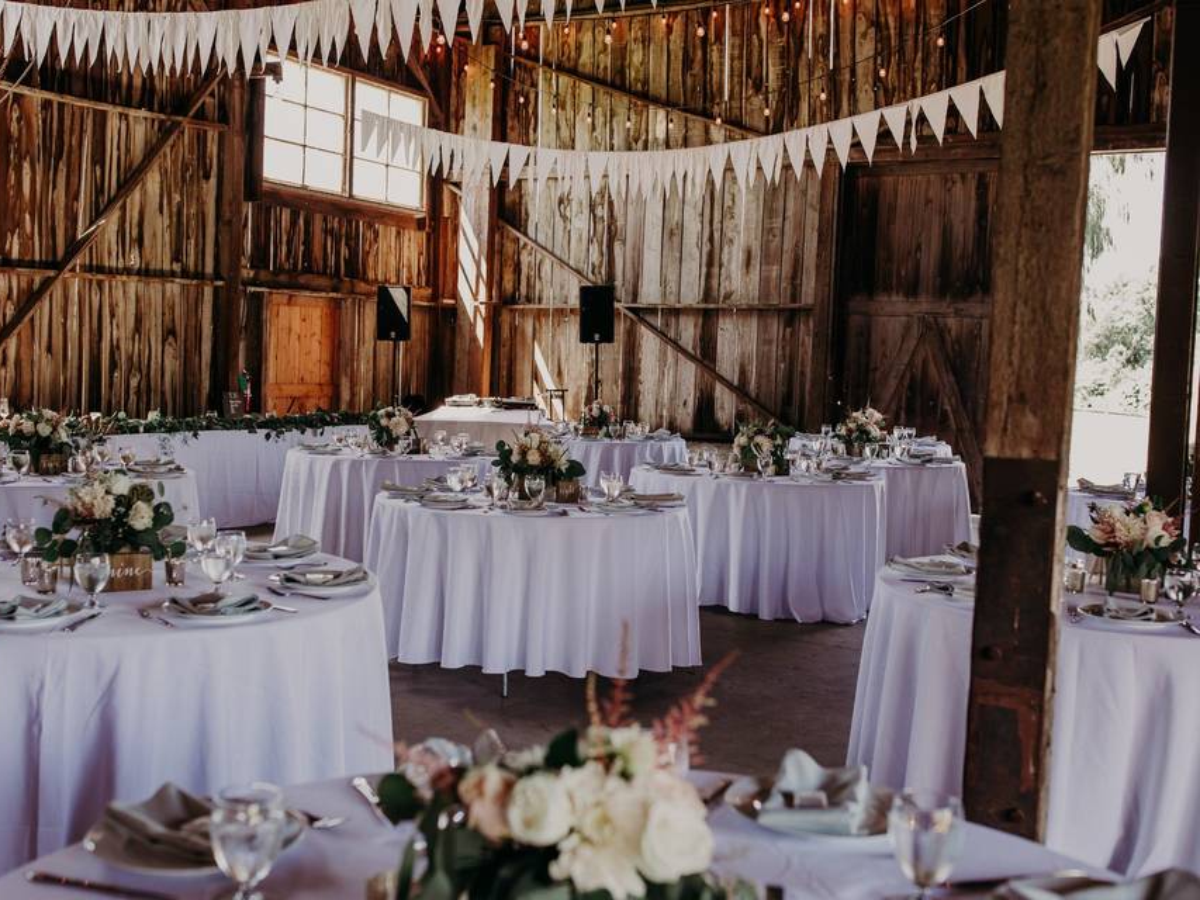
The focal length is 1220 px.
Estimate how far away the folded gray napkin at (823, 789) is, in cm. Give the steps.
Edge pixels: (752, 782), (887, 818)
True size ~ 22.5 cm
Size in pixels = sqrt((887 - 752)**2 + (818 - 782)**2) = 140 px
Distance from the camera = focal length * true size / size in pixels = 1220 * 22.5 / 140 = 196.1 cm
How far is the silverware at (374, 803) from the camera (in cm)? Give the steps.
Edge pixels: (356, 776), (394, 824)
True size ~ 10.2 cm
Size in pixels = sqrt((394 - 356)**2 + (824 - 776)**2) = 61 px
Distance from the camera = focal length * true size / size in pixels = 1220 * 10.2 / 61 = 204.0 cm
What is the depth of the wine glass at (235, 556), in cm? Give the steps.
Edge pixels: (231, 531), (231, 578)
True size ~ 12.7 cm
Size in pixels = 578 - 531 = 47 px
Distance from the camera = focal length * true size / size in pixels = 1220 * 12.7 / 47 = 329.7 cm
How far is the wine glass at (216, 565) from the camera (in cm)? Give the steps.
Edge pixels: (216, 536), (216, 593)
True size ~ 15.1 cm
Size in pixels = 593 - 536 = 57 px
Distance from the camera = focal length * true size / size in pixels = 1220 * 15.1 / 57 = 323.2 cm
